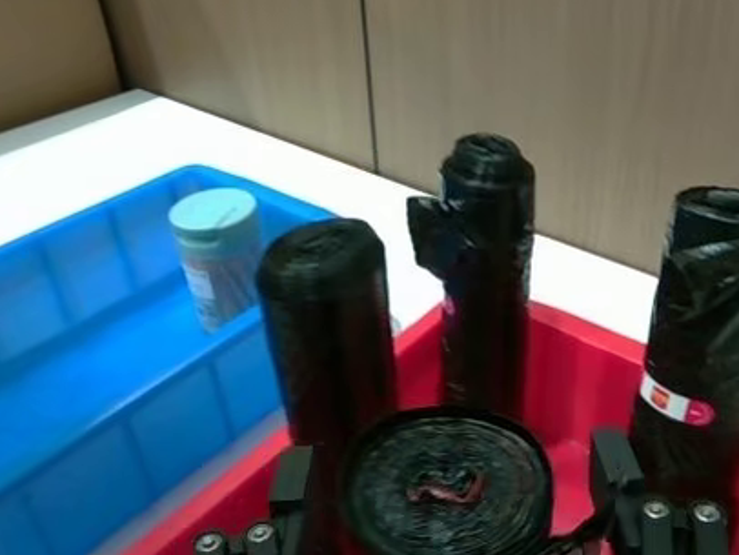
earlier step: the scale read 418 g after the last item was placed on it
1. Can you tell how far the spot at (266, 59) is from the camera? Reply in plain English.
Roughly 66 centimetres.
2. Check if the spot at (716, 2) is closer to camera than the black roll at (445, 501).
No
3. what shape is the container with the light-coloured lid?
cylindrical
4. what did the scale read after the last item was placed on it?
418 g
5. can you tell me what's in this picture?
a gripper is over a red bin holding several black rolls, next to a blue bin with a small lidded container in it, on a white surface.
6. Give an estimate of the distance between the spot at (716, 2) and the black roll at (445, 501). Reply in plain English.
Around 34 centimetres, point to point.
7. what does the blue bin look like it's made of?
plastic
